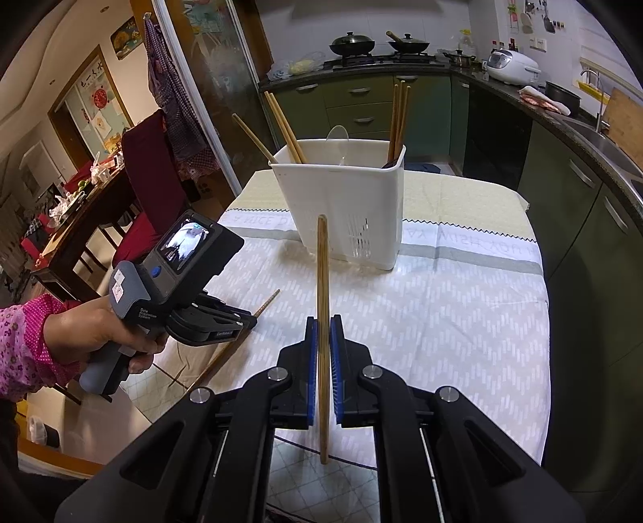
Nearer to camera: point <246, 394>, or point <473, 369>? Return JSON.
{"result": "point <246, 394>"}
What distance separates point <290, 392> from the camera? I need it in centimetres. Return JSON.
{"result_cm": 7.5}
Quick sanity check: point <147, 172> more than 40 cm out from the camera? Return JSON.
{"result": true}
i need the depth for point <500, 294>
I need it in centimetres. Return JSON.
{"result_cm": 25.9}
